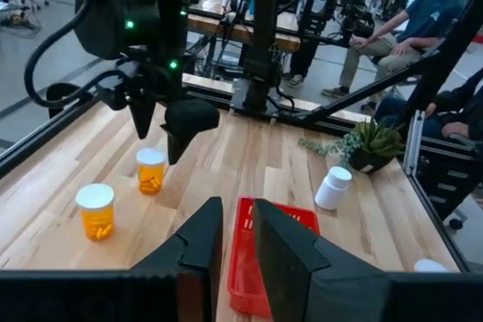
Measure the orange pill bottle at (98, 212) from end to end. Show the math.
Actual size ≈ 7.6 cm
Edges: (91, 184), (106, 238)
Size in pixels = sqrt((106 - 91)^2 + (238 - 184)^2) = 56 px
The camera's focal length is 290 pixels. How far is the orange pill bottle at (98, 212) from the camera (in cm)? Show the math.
Depth = focal length * actual size / size in pixels = 290 * 7.6 / 56 = 39.4 cm
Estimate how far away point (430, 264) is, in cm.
35.9
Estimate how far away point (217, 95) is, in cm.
78.6
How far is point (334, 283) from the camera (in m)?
0.05
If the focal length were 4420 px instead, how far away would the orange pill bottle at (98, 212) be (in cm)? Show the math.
Depth = focal length * actual size / size in pixels = 4420 * 7.6 / 56 = 599.9 cm
